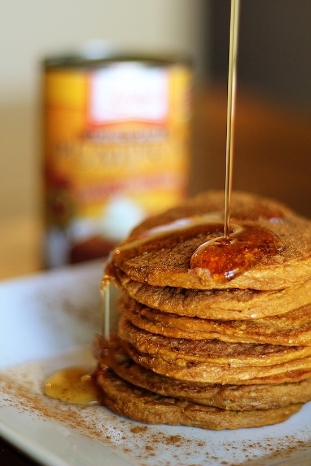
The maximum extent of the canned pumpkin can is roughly 4.6in.
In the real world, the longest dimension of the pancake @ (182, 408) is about 3.2in.
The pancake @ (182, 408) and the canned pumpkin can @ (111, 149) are 7.5in apart.
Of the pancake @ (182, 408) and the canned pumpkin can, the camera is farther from the canned pumpkin can.
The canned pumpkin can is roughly 3.2in across.
